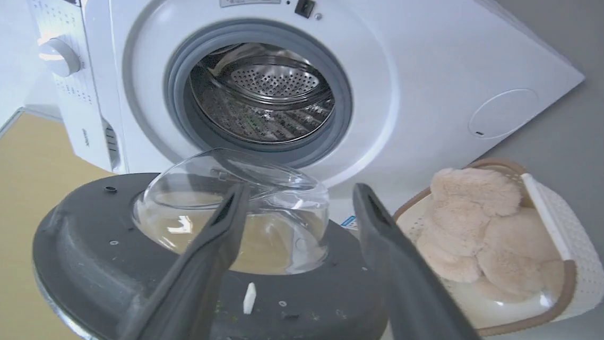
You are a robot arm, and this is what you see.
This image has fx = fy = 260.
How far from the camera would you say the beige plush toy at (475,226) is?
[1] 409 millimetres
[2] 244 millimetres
1

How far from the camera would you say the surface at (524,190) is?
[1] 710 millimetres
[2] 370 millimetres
2

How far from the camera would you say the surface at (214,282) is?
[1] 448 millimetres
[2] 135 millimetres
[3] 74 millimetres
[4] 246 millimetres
3

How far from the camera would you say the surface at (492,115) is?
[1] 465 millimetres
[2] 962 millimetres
1

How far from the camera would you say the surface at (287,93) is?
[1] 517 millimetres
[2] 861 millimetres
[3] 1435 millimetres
2

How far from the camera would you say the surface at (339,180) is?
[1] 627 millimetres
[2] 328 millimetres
1

